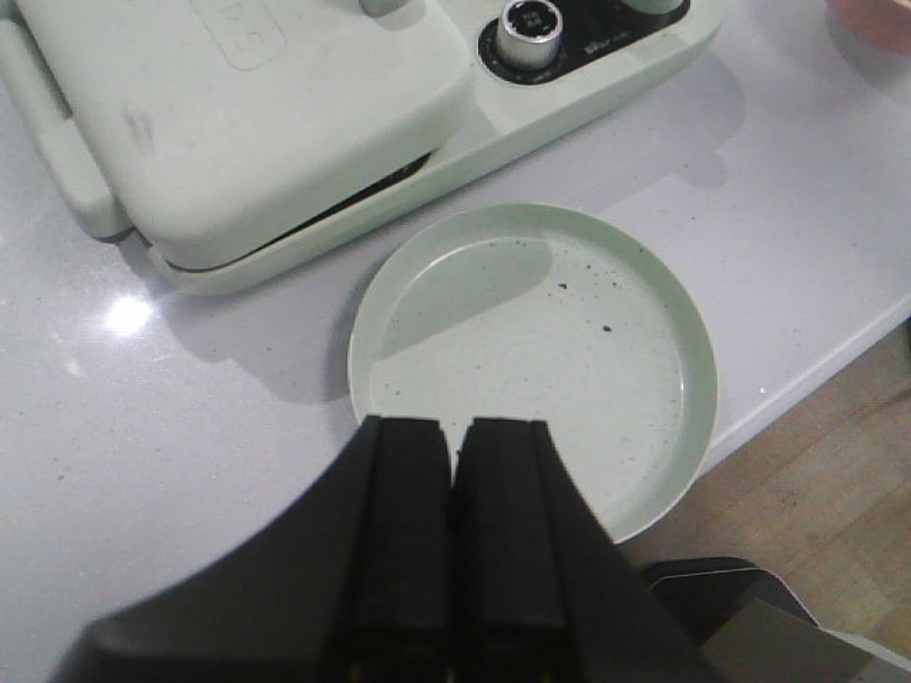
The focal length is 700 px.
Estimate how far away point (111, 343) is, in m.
0.360
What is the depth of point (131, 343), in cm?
36.0
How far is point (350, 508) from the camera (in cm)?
8.5
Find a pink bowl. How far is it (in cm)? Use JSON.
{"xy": [887, 27], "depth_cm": 43.6}
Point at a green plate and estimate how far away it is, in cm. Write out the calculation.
Position in the image: (527, 312)
Edge pixels: (381, 271), (710, 430)
Apparent span = √((710 − 381)² + (430 − 271)²) = 365 px
Actual span ≈ 18.3 cm
Depth = focal length × actual span ÷ apparent span = 700 × 18.3 ÷ 365 = 35.1 cm
